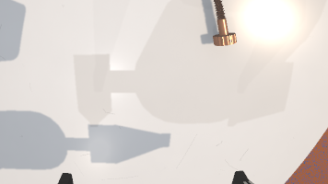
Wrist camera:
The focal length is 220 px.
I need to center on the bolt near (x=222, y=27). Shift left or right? Right.
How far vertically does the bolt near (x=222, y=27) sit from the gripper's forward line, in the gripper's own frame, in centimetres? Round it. 8 centimeters up.
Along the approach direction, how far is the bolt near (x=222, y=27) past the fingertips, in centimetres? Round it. About 4 centimeters.
